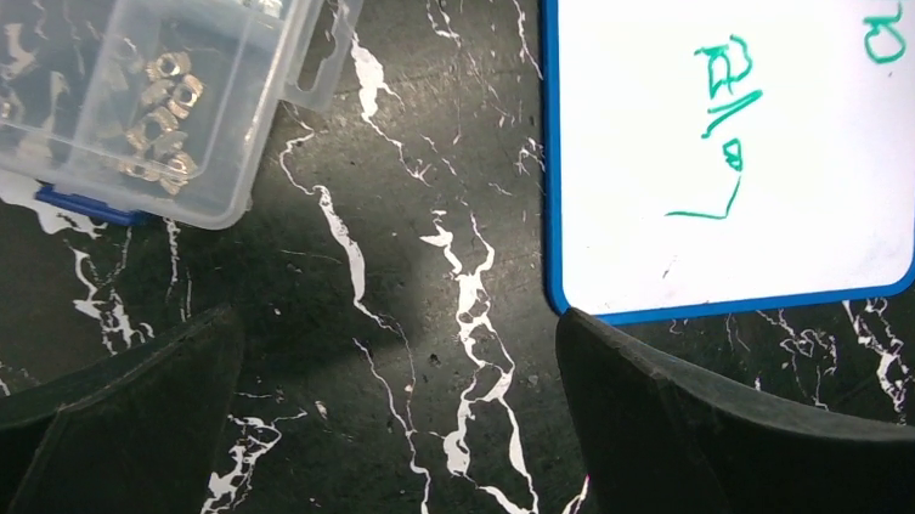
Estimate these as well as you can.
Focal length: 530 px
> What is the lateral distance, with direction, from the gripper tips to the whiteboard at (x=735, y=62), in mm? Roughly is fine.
154 to the right
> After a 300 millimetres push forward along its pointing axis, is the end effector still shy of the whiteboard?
No.
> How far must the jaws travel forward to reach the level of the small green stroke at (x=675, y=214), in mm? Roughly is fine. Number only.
84
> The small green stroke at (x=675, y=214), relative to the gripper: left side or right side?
right
